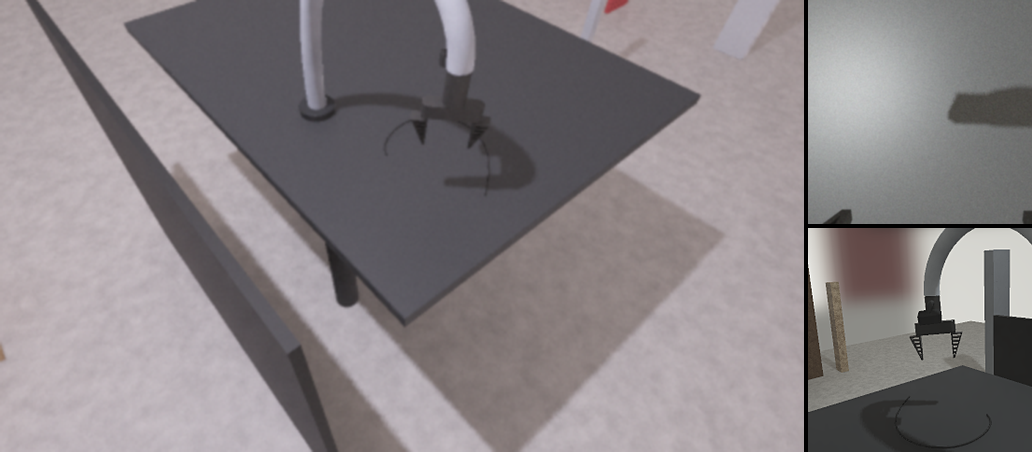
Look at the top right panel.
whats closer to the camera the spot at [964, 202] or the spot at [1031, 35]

The spot at [1031, 35]

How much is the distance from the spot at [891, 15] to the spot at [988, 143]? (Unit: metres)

About 0.138 m

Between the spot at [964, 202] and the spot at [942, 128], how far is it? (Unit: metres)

About 0.077 m

